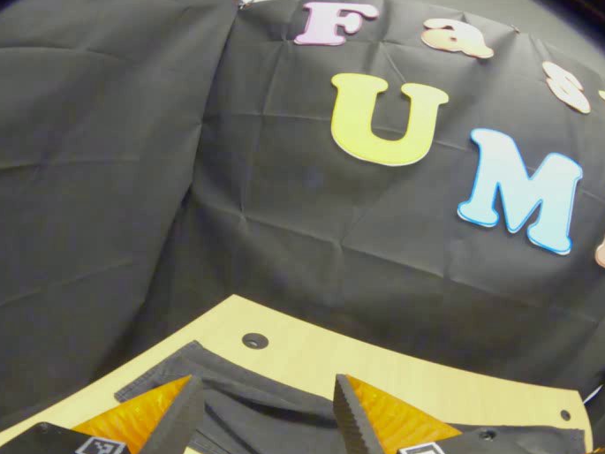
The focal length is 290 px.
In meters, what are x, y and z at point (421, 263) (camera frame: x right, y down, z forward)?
(0.358, 0.113, 0.783)

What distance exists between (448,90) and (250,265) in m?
1.03

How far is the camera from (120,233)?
37.44 inches

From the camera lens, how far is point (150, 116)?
0.92 m

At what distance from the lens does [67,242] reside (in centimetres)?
73.8

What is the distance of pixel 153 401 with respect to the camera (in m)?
0.09

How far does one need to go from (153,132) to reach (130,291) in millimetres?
785

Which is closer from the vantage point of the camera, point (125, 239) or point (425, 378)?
point (425, 378)

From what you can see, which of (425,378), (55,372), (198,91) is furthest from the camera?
(198,91)

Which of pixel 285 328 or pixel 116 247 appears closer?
pixel 285 328

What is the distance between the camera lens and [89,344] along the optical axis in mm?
853

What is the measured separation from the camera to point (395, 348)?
0.81 metres

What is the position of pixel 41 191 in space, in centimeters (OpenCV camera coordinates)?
(-81.4, -17.2, 60.5)

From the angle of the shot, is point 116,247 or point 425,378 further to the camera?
point 116,247

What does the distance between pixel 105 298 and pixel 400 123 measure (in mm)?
1328

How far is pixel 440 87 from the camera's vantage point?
0.74m

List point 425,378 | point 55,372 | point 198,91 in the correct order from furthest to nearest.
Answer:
point 198,91, point 55,372, point 425,378

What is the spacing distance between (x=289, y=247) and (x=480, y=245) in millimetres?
632

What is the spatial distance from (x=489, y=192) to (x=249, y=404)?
85.0cm

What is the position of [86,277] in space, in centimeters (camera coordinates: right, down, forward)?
(-81.9, 19.4, 83.3)

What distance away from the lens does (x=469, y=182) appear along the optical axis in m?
0.72

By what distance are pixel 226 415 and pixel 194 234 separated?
100.2cm

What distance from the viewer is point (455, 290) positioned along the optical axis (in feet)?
2.41
